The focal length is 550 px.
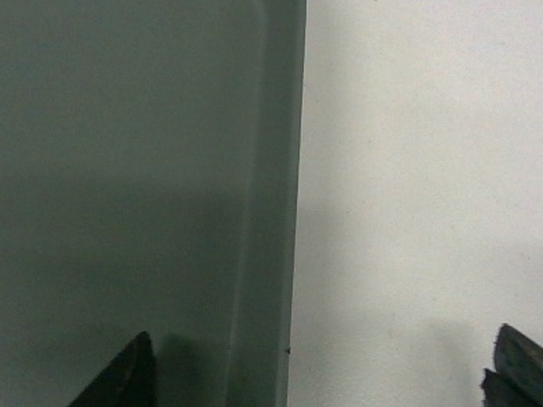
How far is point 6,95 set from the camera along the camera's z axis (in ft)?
0.421

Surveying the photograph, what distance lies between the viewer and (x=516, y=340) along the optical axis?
0.298 feet

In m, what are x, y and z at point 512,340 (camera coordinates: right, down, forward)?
(0.040, 0.023, 0.091)

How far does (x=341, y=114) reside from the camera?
0.138 m

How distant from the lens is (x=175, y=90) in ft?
0.435

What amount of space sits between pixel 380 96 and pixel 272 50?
30 mm

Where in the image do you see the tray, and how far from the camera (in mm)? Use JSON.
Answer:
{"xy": [24, 131], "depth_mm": 124}

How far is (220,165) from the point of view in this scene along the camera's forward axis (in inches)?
4.90

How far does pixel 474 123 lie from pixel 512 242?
33 mm

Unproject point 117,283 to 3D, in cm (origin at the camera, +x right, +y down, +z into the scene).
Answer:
(-3.1, 1.6, 11.0)

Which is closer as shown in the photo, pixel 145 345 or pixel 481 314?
pixel 145 345

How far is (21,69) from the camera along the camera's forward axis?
0.132 meters

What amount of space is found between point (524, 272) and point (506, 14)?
0.255ft

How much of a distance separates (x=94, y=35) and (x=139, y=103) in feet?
0.079

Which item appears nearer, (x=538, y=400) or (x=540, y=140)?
(x=538, y=400)

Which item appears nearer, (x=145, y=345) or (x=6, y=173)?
(x=145, y=345)

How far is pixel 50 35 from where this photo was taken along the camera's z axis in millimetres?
137

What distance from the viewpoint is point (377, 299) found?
117 mm
